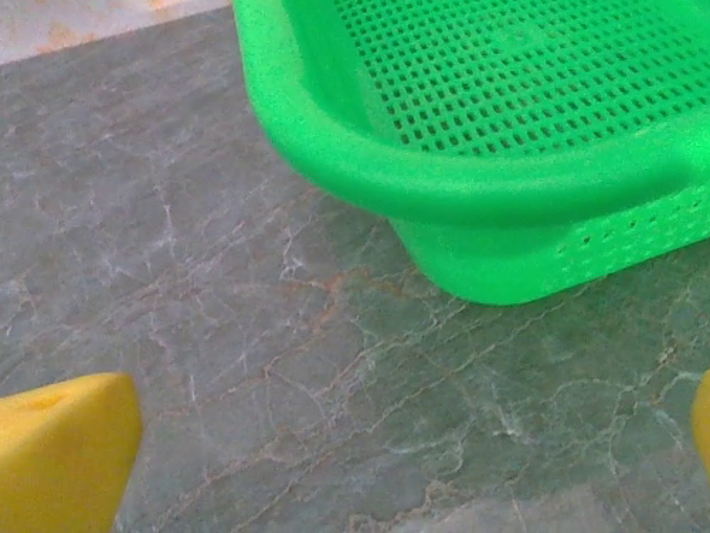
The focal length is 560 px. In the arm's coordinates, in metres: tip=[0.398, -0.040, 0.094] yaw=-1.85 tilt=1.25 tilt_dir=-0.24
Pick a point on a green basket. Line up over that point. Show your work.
Green basket: pixel (520, 38)
Where the gripper would land: (455, 527)
Offset right in the picture ≈ 0.050 m
Offset up in the picture ≈ 0.235 m
Picture right, in the arm's axes = (cos(yaw), sin(yaw)) = (cos(-1.85), sin(-1.85)) = (-0.276, -0.961)
Picture up, in the arm's axes = (-sin(yaw), cos(yaw)) = (0.961, -0.276)
Move = offset right × picture right + offset up × picture up = 0.050 × (-0.276, -0.961) + 0.235 × (0.961, -0.276) = (0.212, -0.113) m
Target = tip + move = (0.398, -0.040) + (0.212, -0.113) = (0.610, -0.153) m
Distance to move = √(0.212² + (-0.113)²) = 0.240 m
Lined up before moving (within 0.02 m)? 0.240 ≥ 0.02, so no
